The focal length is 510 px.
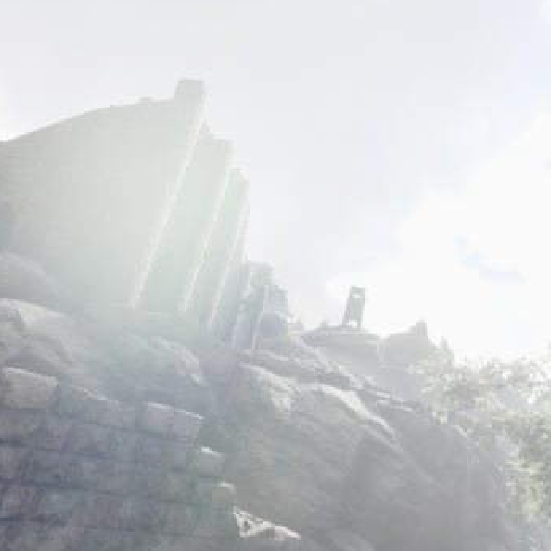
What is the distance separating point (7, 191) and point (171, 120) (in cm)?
846

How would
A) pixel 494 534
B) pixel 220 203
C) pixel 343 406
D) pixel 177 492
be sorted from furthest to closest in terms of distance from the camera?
pixel 220 203 > pixel 494 534 > pixel 343 406 > pixel 177 492

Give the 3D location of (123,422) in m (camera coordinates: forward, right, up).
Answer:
(8.04, -2.19, -2.11)

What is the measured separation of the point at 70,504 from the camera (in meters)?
7.52

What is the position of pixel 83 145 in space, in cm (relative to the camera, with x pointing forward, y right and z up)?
(2564, -936, 651)

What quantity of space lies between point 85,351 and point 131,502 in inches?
357

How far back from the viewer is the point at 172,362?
1657cm

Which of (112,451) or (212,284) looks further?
(212,284)

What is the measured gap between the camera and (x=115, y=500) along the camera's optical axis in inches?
312

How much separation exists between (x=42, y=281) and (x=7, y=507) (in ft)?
45.0

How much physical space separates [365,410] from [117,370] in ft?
29.4

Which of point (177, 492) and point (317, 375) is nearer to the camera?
point (177, 492)

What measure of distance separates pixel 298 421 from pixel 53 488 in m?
10.7

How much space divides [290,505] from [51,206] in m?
17.3

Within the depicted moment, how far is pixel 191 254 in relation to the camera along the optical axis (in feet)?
91.0

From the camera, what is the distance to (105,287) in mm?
22185

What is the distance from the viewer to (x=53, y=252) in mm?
23726

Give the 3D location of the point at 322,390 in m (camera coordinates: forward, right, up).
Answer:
(18.74, 1.76, -4.05)

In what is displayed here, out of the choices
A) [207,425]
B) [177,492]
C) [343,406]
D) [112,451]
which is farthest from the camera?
[343,406]

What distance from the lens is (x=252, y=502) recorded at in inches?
617

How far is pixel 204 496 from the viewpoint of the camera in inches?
350

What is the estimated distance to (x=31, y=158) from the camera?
25.9 metres
